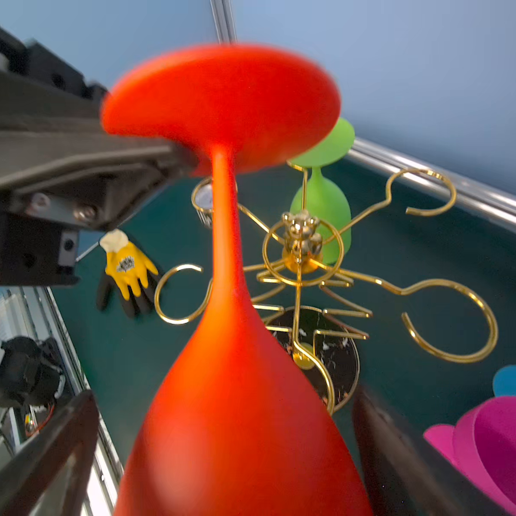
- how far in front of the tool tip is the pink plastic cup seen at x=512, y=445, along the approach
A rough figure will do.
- 10 cm
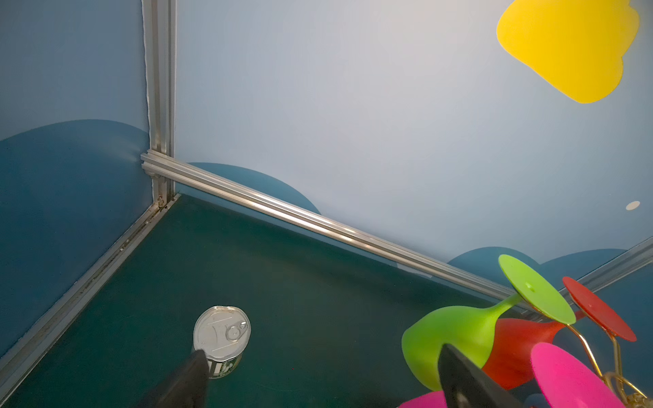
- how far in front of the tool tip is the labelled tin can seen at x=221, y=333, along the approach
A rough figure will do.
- 16 cm
